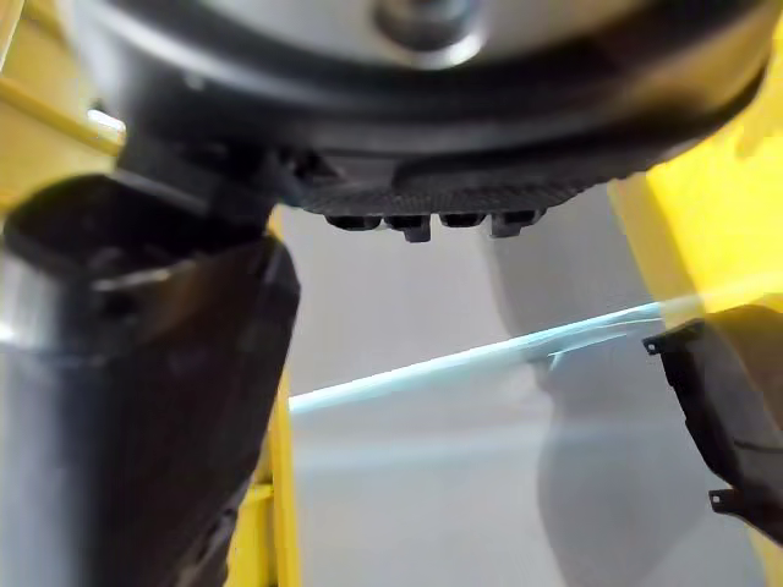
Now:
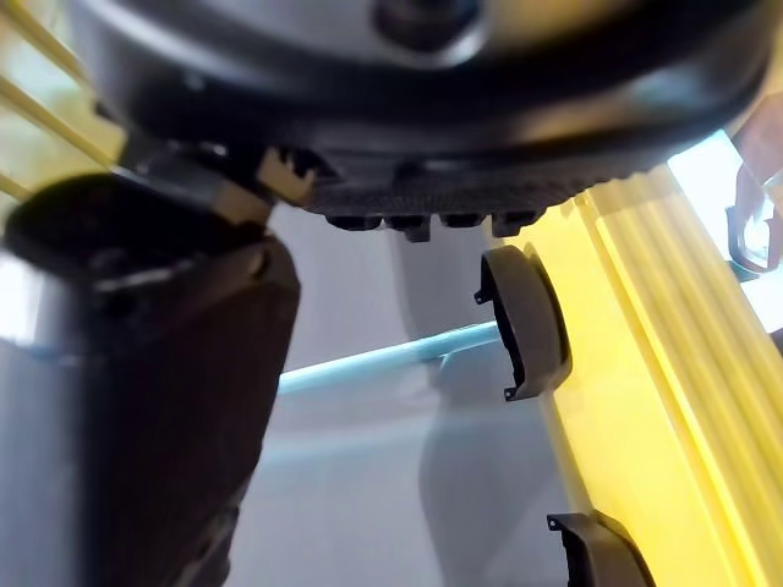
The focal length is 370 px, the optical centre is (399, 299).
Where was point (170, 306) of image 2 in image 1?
on the gripper
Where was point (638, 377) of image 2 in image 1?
out of view
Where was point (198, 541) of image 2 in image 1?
on the gripper
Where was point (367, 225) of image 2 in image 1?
on the gripper
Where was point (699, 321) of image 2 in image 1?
out of view
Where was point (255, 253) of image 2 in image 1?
on the gripper
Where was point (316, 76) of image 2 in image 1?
on the gripper
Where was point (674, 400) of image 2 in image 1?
out of view
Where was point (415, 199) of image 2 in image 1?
on the gripper
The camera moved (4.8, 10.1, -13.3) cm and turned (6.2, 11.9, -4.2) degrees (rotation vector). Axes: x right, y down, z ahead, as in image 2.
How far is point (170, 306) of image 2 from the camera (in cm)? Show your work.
Match in image 1: it moves with the camera, so can't triangulate
Estimated depth ≈ 4.7 cm
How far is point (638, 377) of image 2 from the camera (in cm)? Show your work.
Match in image 1: out of view, so can't triangulate
Estimated depth ≈ 16.8 cm
